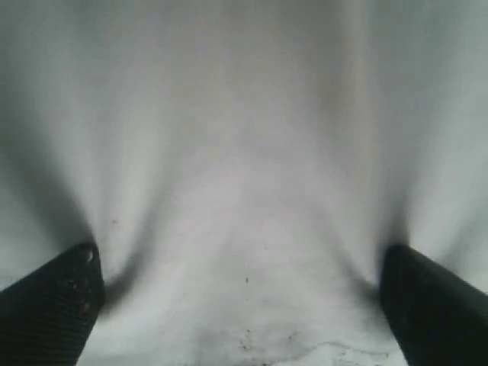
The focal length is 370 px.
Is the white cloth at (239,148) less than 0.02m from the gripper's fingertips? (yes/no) no
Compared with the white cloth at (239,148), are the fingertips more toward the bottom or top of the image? bottom
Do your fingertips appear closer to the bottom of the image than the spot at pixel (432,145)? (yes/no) yes
